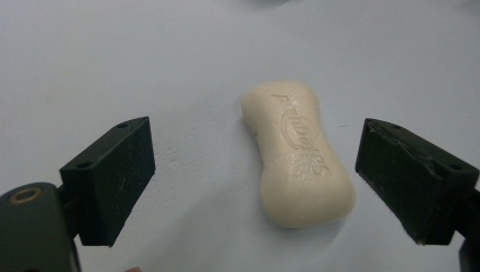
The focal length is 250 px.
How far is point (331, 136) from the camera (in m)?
0.174
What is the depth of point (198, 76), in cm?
19.7
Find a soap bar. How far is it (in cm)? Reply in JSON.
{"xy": [307, 187], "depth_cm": 12.1}
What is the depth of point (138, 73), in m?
0.195
